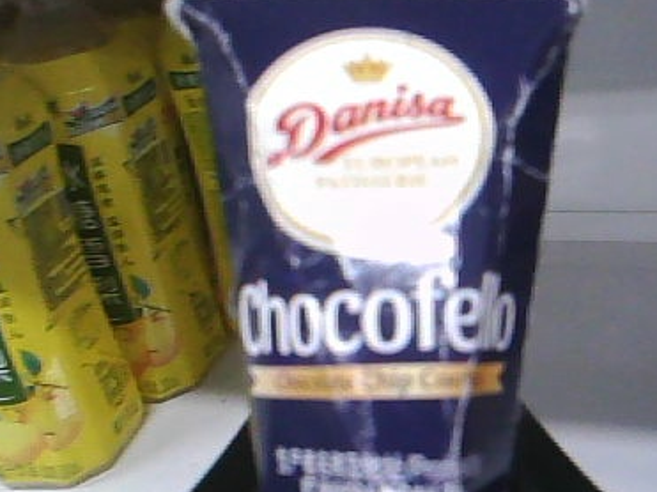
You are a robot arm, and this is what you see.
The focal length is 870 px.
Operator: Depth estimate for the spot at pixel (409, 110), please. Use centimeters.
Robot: 7.9 centimeters
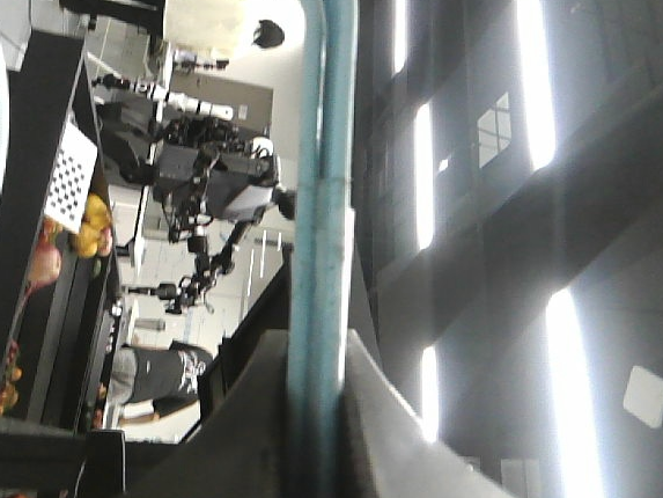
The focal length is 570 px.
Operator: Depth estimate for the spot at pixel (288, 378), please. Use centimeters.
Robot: 9.2 centimeters
